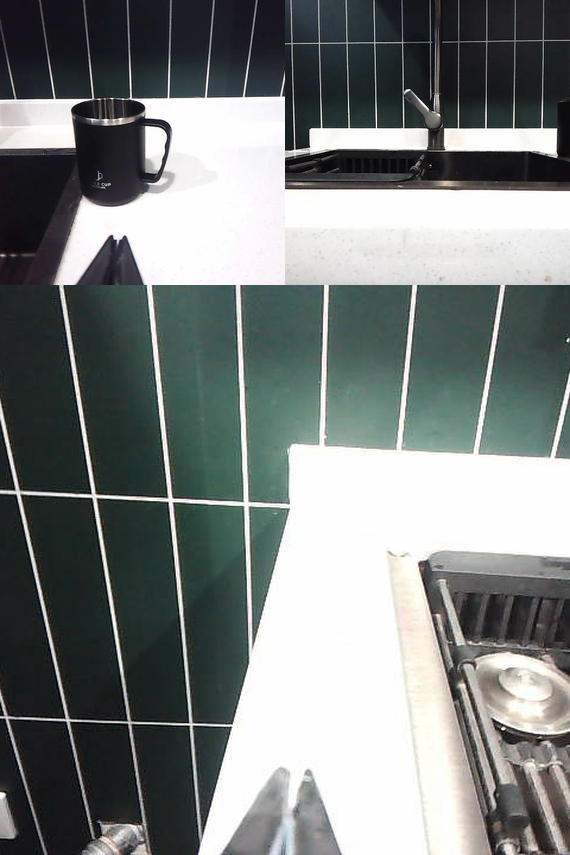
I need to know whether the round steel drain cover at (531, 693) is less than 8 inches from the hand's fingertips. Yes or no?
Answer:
No
